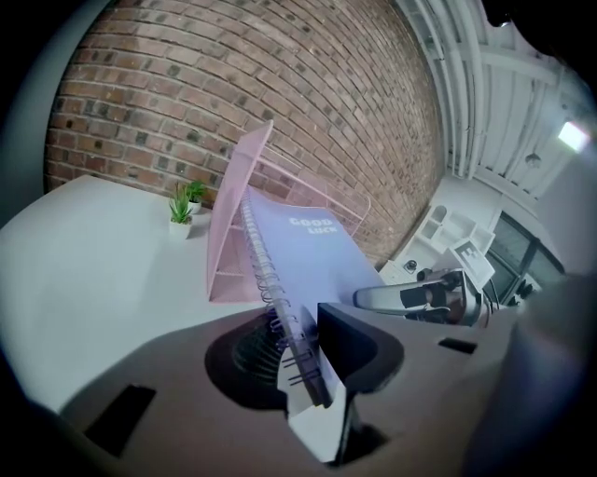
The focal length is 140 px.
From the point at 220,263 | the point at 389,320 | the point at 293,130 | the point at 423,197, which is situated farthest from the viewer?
the point at 423,197

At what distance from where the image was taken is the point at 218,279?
0.250 m

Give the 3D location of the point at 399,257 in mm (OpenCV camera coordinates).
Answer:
(1554, 331, 1922)

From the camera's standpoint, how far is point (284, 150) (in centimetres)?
50.1

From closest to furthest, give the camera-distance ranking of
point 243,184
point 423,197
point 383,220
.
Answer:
point 243,184, point 383,220, point 423,197

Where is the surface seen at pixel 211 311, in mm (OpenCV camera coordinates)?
(-152, 129, 200)

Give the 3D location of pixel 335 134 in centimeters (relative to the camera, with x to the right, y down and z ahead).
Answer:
(16.0, -46.9, 55.2)

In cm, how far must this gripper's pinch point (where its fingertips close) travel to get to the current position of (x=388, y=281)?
197.4

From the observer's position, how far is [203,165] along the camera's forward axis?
15.55 inches

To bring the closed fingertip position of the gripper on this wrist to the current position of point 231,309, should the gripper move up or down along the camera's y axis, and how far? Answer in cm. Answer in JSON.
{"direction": "down", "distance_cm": 7.9}

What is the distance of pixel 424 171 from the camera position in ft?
3.904

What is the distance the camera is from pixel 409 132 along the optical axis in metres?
0.754

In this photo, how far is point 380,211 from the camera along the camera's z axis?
110.6cm

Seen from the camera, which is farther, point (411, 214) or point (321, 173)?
point (411, 214)

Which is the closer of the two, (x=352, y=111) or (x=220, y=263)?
(x=220, y=263)

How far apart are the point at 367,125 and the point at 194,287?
960 mm

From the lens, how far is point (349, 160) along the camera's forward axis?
67.0 cm

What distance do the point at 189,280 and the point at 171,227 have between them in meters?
0.135

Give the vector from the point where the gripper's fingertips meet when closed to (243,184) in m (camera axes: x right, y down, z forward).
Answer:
(-0.067, -0.107, 0.026)

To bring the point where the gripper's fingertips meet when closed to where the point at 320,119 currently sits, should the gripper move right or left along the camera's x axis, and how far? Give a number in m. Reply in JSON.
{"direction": "right", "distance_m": 0.076}

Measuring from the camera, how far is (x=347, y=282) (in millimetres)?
149

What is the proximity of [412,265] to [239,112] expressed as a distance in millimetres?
2464

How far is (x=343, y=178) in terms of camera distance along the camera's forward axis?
0.722 metres

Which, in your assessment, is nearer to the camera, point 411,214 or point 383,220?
point 383,220

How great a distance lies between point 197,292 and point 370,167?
99.1 cm

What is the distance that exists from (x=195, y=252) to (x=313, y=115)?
632mm

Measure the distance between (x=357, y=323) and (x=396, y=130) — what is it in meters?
1.153
